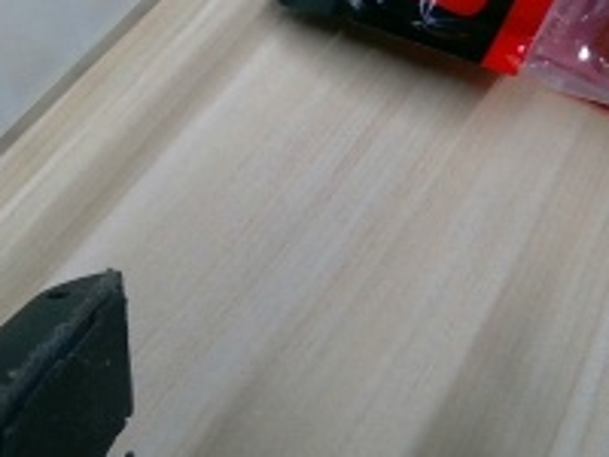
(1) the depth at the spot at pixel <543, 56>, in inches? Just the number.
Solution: 6.3
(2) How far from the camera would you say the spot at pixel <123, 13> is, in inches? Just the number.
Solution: 6.8
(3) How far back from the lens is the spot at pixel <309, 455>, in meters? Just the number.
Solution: 0.124
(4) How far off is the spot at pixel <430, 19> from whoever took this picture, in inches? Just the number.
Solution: 6.5
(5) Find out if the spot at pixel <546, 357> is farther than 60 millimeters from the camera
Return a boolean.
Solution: True
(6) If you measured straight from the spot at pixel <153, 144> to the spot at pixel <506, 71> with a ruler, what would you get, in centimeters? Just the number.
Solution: 8.7
